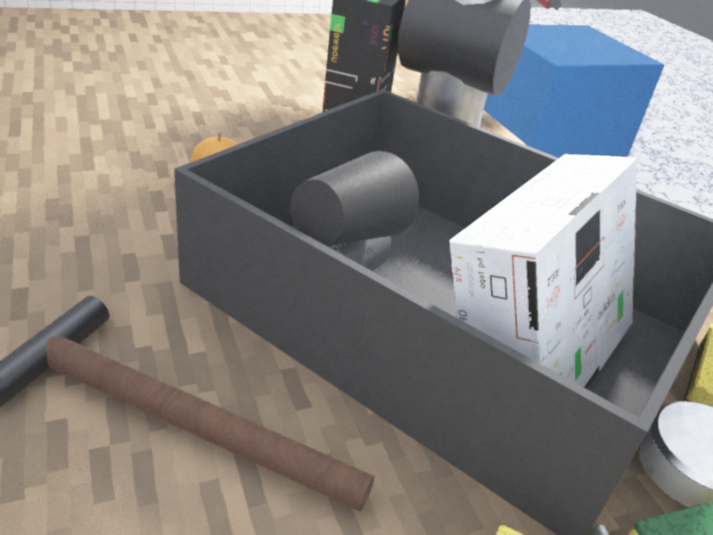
> Estimate the camera's range to the hammer at 174,405.
A. 205.6 cm B. 46.2 cm C. 97.5 cm D. 433.7 cm
B
> Compute the depth of the surface at 344,110 in camera coordinates.
A. 34.7 cm B. 68.9 cm
B
> the depth at the box at 554,265?
A. 62.3 cm B. 20.7 cm C. 29.9 cm D. 43.1 cm
D
> What's nearer the camera in this picture, the cup at 356,201 or the surface at 403,78?
A. the cup at 356,201 B. the surface at 403,78
A
> i need the depth for the surface at 212,322
A. 112.3 cm B. 57.2 cm C. 29.1 cm
B
> Depth-wise, the surface at 40,324 or the surface at 635,323: which comes first?
A. the surface at 635,323 B. the surface at 40,324
B
> The hammer at 174,405 and the cup at 356,201: distance?
A. 37.7 cm B. 10.9 cm C. 5.9 cm D. 20.3 cm
D
